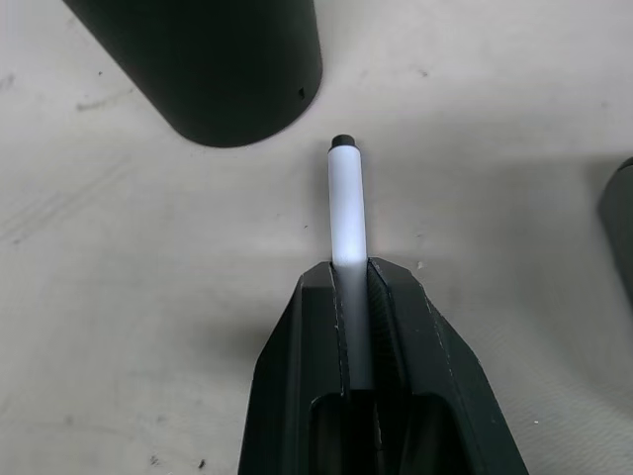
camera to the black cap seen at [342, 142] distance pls About 0.112 m from the camera.
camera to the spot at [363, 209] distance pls About 0.105 m from the camera.
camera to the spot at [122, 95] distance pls About 0.160 m from the camera.
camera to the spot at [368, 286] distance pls About 0.090 m from the camera.
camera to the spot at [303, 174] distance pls About 0.130 m from the camera.
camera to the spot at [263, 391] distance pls About 0.062 m from the camera.
